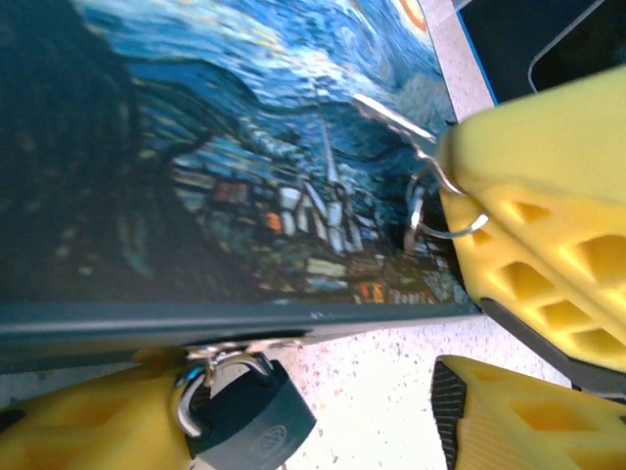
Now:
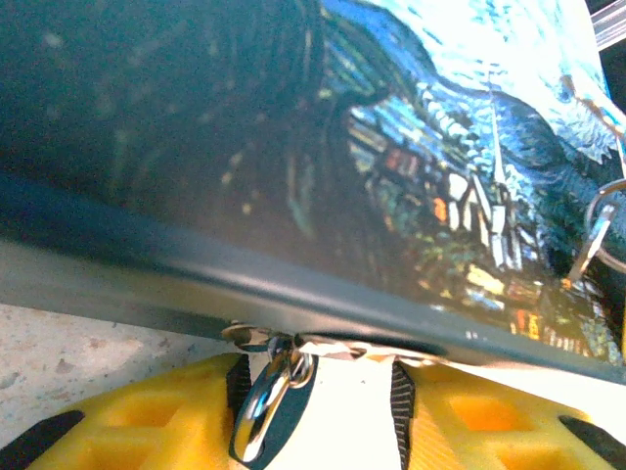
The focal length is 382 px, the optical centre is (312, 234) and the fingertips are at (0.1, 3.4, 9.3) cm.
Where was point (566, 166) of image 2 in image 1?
[404, 149]
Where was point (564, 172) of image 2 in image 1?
[402, 155]
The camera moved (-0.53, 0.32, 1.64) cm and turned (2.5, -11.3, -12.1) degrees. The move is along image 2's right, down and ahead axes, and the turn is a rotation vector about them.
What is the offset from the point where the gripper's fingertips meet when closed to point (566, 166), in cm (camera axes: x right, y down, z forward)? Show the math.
In image 1: (404, 149)
Lens distortion: small
Corrected for the turn = (404, 149) rotated by (-2.5, 11.3, 12.1) degrees = (503, 191)
Parallax in x = 503 - 566 = -63 px
Pixels from centre = 503 - 312 = 191 px
Depth = (focal length * move right - pixels from centre * move ahead) / parallax = (382 * (-0.53) - 191 * 1.64) / (-63) = (-202.46 - 313.24) / (-63) = -515.7 / (-63) = 8.2 cm
Right of the camera = (x - centre x) * depth / focal length = (566 - 312) * 8.2 / 382 = 5.5 cm
Down from the camera = (y - centre y) * depth / focal length = (166 - 234) * 8.2 / 382 = -1.5 cm
Offset = (right, down, depth) - fingertips = (5.5, -1.5, 8.2) - (0.1, 3.4, 9.3) = (5.4, -4.9, -1.1) cm
Between the fingers? no
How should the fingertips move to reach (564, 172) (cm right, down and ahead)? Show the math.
In image 1: (402, 155)
Lens distortion: small
Corrected for the turn = (402, 155) rotated by (-2.5, 11.3, 12.1) degrees = (499, 197)
Parallax in x = 499 - 564 = -65 px
Pixels from centre = 499 - 312 = 187 px
Depth = (focal length * move right - pixels from centre * move ahead) / parallax = (382 * (-0.53) - 187 * 1.64) / (-65) = (-202.46 - 306.68) / (-65) = -509.14 / (-65) = 7.8 cm
Right of the camera = (x - centre x) * depth / focal length = (564 - 312) * 7.8 / 382 = 5.1 cm
Down from the camera = (y - centre y) * depth / focal length = (172 - 234) * 7.8 / 382 = -1.3 cm
Offset = (right, down, depth) - fingertips = (5.1, -1.3, 7.8) - (0.1, 3.4, 9.3) = (5.0, -4.7, -1.5) cm
Between the fingers? no
